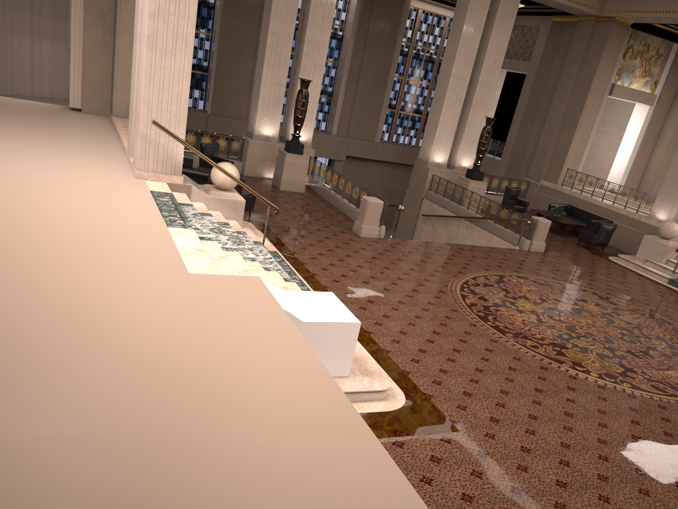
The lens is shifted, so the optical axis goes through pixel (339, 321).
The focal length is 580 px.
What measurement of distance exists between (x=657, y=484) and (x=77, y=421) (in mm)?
5570

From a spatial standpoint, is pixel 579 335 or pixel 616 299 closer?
pixel 579 335

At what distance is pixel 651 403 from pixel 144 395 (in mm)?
6775

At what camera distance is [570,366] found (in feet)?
27.7

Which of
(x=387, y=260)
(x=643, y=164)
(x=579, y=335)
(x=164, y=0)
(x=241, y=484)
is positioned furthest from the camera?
(x=643, y=164)

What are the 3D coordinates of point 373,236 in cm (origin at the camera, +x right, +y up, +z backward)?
(76, 186, -1282)

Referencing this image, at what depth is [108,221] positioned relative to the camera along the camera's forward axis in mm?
7074

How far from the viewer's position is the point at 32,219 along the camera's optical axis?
660 cm

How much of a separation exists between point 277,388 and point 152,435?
1.06 metres

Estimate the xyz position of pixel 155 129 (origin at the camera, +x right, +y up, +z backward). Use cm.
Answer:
(-287, 299, -910)

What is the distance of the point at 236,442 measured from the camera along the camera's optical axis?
3.64 meters

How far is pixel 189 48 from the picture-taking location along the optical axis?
8.80 m

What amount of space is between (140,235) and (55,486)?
436 cm

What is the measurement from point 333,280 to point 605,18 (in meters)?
15.0

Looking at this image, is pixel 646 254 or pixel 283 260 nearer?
pixel 283 260

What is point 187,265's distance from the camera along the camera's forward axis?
6.27m

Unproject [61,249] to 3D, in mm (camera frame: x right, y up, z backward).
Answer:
(-2836, 734, -5956)

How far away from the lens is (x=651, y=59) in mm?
20302

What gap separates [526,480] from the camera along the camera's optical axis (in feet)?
18.4

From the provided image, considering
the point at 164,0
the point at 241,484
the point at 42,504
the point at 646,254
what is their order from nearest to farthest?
the point at 42,504, the point at 241,484, the point at 164,0, the point at 646,254

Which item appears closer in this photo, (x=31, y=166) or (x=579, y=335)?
(x=31, y=166)

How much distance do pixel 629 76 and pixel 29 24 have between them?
800 inches

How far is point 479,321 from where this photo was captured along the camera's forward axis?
30.8 feet
